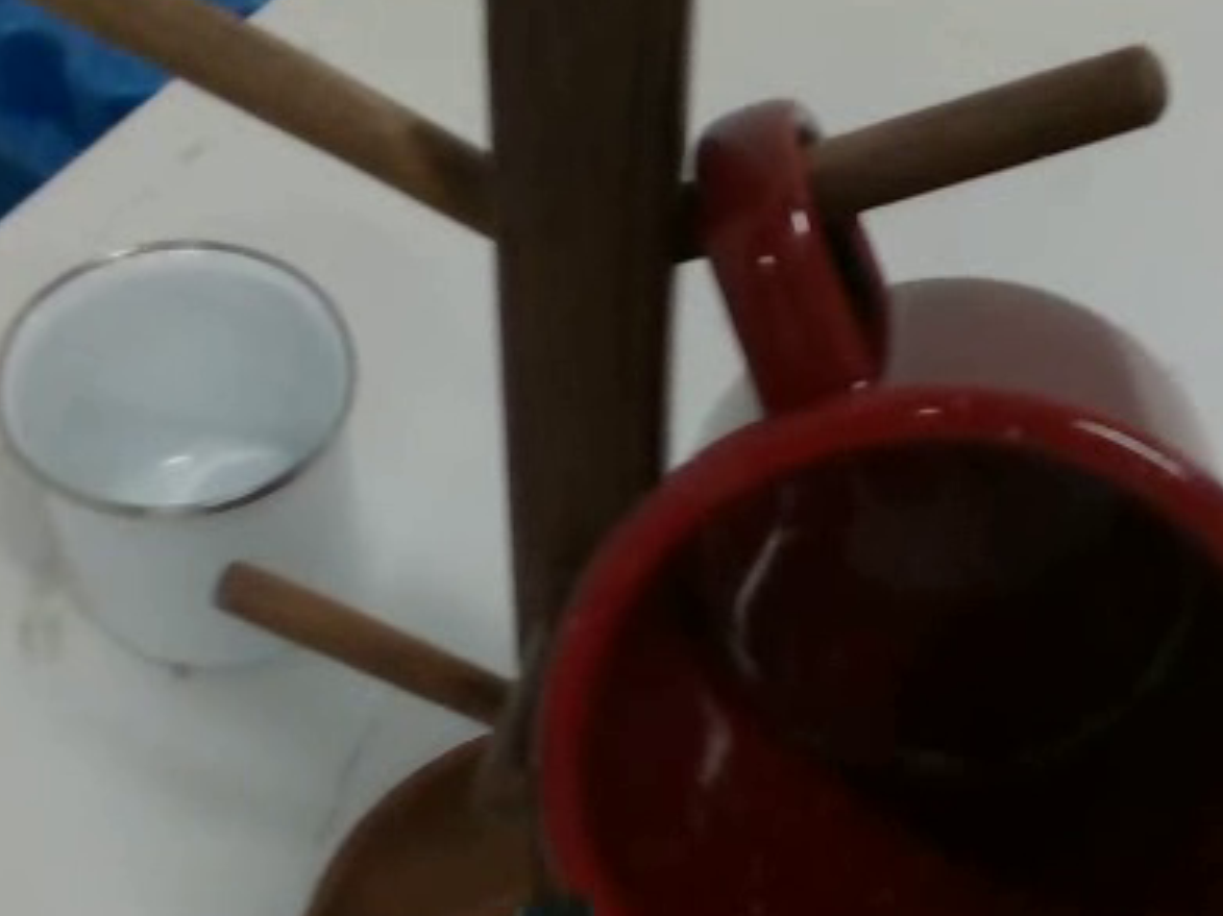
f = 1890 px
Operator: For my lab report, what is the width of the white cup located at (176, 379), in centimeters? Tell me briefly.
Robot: 7.3 centimeters wide.
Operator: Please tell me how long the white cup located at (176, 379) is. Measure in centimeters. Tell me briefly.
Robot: I make the white cup located at (176, 379) about 10.5 centimeters.
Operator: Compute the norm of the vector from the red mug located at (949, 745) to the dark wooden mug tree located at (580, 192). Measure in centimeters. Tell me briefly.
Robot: Best guess: 12.0 centimeters.
